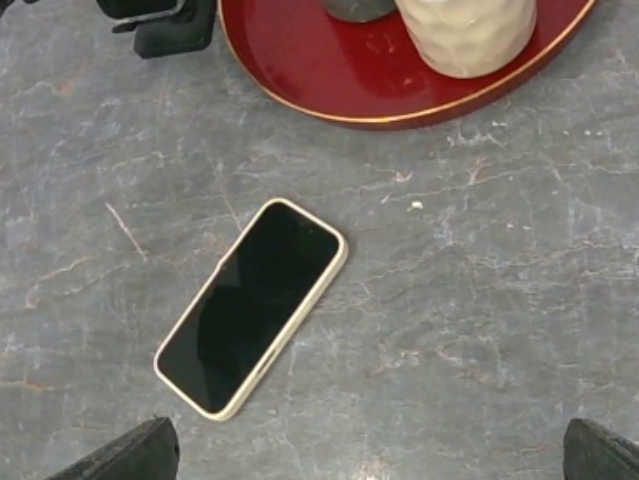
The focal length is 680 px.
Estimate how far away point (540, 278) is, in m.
0.42
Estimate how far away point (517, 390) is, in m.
0.40
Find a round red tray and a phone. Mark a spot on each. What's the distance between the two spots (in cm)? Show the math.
Round red tray: at (351, 75), depth: about 49.2 cm
Phone: at (285, 259), depth: about 46.1 cm
Offset across the image: about 14.3 cm
Depth offset = 49.2 - 46.1 = 3.1 cm
Distance = sqrt(offset across the image^2 + depth offset^2) = sqrt(14.3^2 + 3.1^2) = 14.6 cm
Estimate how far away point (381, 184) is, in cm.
46.7
